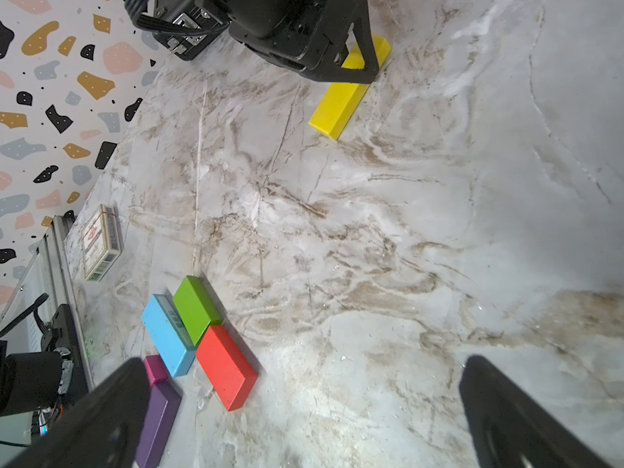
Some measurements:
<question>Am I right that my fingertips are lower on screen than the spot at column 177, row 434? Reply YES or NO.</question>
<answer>NO.</answer>
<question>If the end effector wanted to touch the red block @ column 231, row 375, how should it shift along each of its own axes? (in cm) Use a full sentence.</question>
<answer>You'd move 6.2 centimetres to the left, 15.4 centimetres down and 10.9 centimetres forward.</answer>
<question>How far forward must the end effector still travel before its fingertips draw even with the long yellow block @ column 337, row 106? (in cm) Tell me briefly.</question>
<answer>21.7 centimetres more.</answer>
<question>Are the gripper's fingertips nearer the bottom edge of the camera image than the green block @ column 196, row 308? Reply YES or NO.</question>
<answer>YES.</answer>
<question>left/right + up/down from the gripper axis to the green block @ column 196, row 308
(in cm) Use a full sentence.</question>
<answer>Move the gripper 10.7 centimetres to the left and 14.4 centimetres down.</answer>
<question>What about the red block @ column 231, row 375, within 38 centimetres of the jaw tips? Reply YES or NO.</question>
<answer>YES.</answer>
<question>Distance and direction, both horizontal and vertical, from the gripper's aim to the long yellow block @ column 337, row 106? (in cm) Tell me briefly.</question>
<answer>Move 2.4 centimetres to the right and 2.3 centimetres up.</answer>
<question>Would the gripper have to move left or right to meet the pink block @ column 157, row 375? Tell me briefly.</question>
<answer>Left, I think.</answer>
